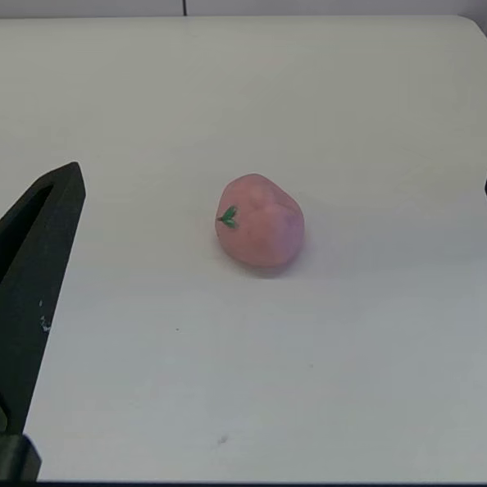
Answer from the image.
The camera's distance to the toy peach comes out to 30.9cm.
The span of the toy peach from edge to edge is 5.7cm.
